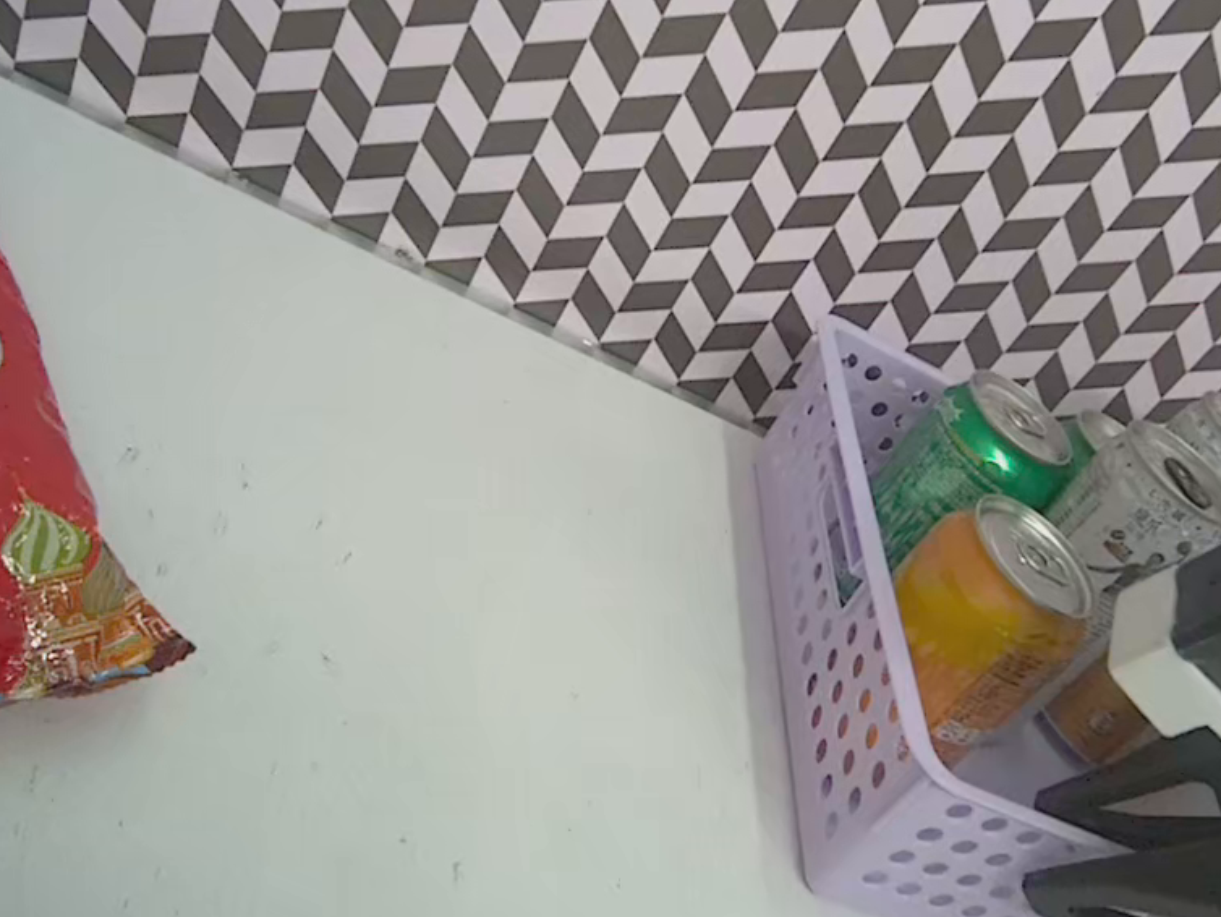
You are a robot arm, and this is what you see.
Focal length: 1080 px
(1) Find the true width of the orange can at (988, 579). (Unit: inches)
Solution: 2.9 inches.
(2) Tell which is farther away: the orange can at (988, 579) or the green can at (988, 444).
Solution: The green can.
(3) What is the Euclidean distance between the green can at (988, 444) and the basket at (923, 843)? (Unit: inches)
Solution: 6.9 inches.
